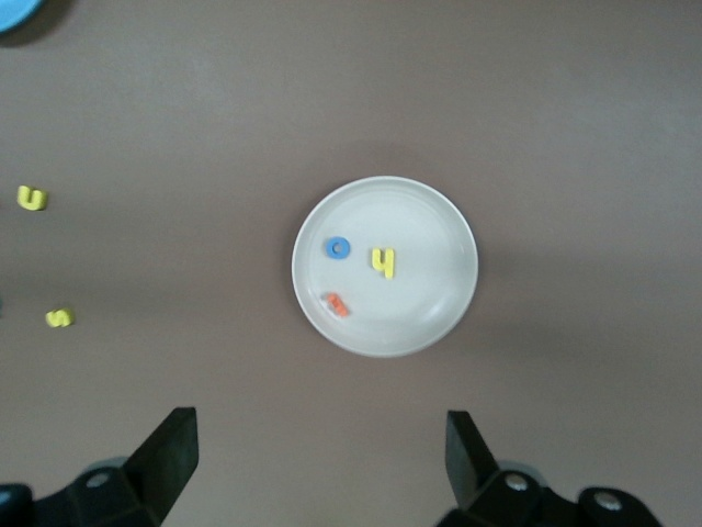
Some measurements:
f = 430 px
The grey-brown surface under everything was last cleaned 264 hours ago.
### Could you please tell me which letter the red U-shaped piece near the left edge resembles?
A U, but it's yellow, not red

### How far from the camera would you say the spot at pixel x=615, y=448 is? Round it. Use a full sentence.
Measured from the camera, the spot at pixel x=615, y=448 is 53 centimetres away.

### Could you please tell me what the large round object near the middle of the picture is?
A white plate

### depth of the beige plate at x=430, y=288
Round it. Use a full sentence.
The distance between the lens and the beige plate at x=430, y=288 is 48 centimetres.

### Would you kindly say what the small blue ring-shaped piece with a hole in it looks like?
It looks like a small letter O.

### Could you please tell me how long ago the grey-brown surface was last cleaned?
The surface was last cleaned 264 hours ago.

